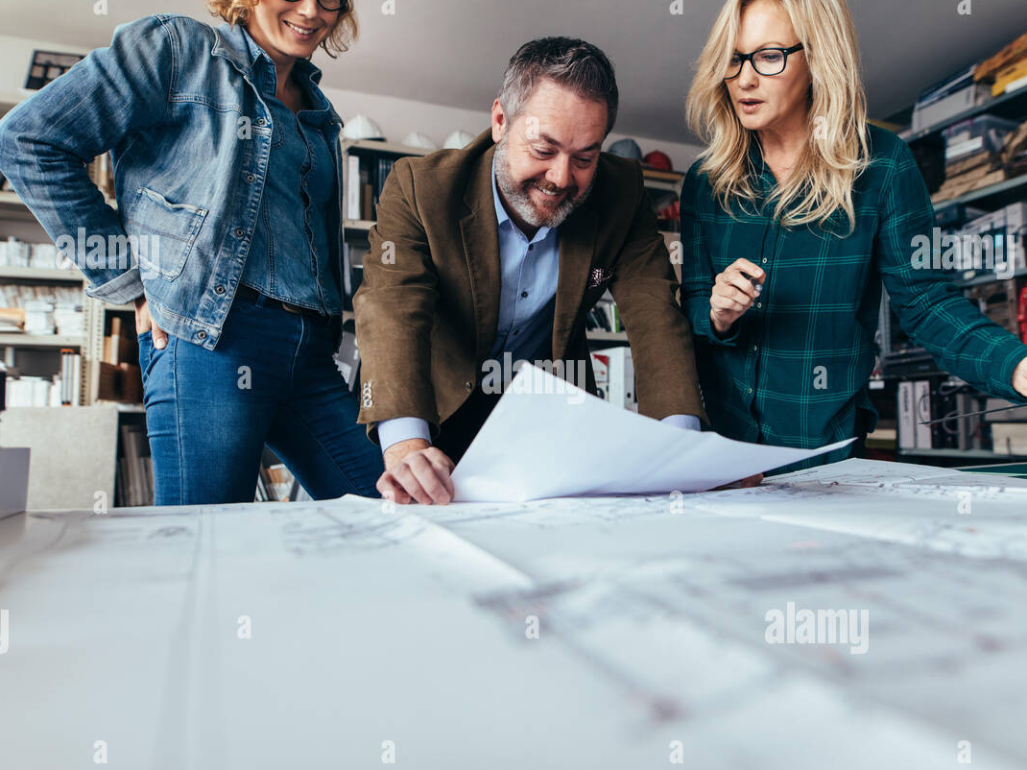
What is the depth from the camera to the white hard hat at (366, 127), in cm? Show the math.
Opposite edges: (342, 134), (384, 135)
True size parallel to the image plane ≈ 20.9 cm
Apparent size = √((384 - 342)² + (135 - 134)²) = 42 px
Focal length ≈ 700 px
Distance from the camera = focal length × true size / apparent size = 700 × 20.9 / 42 = 348.3 cm
